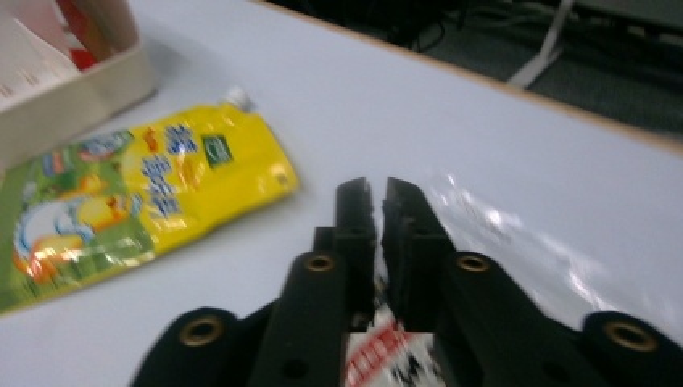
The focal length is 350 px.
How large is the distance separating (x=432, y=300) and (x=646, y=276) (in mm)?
207

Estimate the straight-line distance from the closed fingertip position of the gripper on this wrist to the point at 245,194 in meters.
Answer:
0.147

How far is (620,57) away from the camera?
1489 millimetres

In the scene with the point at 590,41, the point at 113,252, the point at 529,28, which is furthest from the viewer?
the point at 529,28

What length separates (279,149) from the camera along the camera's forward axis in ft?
0.858

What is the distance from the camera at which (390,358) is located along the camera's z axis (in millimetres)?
157

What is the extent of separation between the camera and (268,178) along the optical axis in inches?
9.63

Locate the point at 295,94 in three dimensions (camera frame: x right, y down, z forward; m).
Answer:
(-0.044, -0.096, 0.343)

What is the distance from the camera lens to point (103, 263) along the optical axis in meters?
0.217

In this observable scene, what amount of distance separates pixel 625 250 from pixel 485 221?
0.084m

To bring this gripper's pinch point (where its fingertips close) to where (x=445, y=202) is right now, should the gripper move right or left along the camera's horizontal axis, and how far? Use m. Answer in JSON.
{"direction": "right", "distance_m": 0.065}

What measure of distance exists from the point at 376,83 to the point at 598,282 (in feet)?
0.807

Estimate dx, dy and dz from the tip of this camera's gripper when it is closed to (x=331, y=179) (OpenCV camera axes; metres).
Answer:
(-0.016, -0.017, 0.155)

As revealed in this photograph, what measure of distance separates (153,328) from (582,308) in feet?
0.801

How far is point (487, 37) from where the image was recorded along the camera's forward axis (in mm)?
1644

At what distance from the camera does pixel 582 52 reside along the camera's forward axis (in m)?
1.531

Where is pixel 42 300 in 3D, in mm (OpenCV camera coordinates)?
(-184, 66, 214)

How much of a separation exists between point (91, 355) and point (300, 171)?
0.172 metres

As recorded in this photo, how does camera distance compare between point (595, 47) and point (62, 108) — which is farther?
point (595, 47)

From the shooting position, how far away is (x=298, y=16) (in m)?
0.458

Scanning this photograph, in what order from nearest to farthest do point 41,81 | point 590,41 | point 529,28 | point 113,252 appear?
point 113,252 → point 41,81 → point 590,41 → point 529,28

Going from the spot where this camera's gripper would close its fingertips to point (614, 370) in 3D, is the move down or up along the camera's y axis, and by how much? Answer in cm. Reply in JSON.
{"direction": "down", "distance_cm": 2.0}

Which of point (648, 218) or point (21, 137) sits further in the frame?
point (21, 137)

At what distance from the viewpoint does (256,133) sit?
0.282 m

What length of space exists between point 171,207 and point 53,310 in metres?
0.089

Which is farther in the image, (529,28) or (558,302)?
(529,28)

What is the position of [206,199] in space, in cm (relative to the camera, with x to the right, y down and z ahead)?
(-9.3, 0.4, 24.2)
